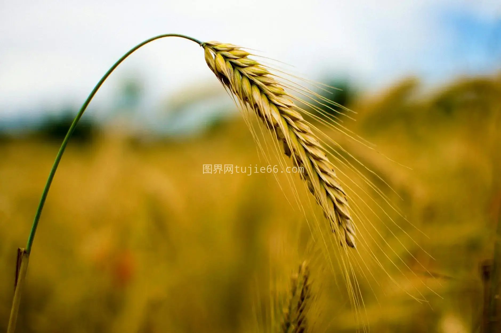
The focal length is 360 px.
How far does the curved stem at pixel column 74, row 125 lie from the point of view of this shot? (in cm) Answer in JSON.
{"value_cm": 13.4}
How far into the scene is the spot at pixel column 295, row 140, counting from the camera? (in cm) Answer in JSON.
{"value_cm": 13.7}
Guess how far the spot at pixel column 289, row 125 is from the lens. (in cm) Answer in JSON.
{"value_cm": 13.9}
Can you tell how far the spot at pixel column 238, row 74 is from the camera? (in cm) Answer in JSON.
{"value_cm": 14.3}
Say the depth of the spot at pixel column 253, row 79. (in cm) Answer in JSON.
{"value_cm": 14.2}
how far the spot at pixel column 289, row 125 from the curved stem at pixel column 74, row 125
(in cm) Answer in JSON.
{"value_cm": 8.2}
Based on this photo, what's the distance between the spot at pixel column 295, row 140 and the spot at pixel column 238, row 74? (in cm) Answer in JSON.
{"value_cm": 3.5}
